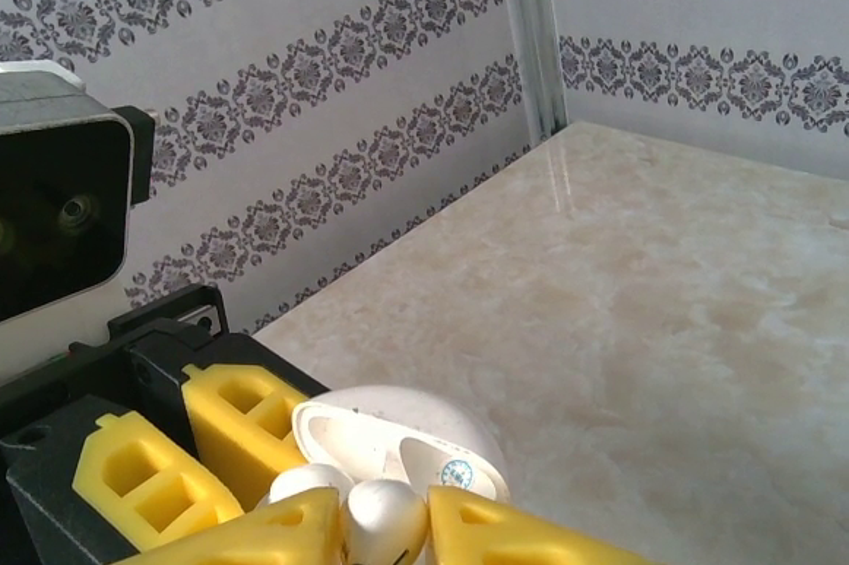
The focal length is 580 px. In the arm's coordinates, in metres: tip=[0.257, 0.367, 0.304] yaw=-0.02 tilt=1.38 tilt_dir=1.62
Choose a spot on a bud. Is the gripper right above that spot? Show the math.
Bud: pixel (385, 530)
Where the gripper would land: (385, 516)
Error right in the picture ≈ 0.003 m
Error up in the picture ≈ -0.008 m
Picture right, in the arm's axes = (cos(yaw), sin(yaw)) = (cos(-0.02), sin(-0.02)) = (1.000, -0.020)
Picture up, in the arm's axes = (-sin(yaw), cos(yaw)) = (0.020, 1.000)
Move = error right * picture right + error up * picture up = 0.003 * (1.000, -0.020) + (-0.008) * (0.020, 1.000) = (0.003, -0.008) m
Target = tip + move = (0.257, 0.367) + (0.003, -0.008) = (0.260, 0.359) m
Length of the move = sqrt(0.003^2 + (-0.008)^2) = 0.009 m
Lined up (within 0.02 m)? 0.009 < 0.02, so yes
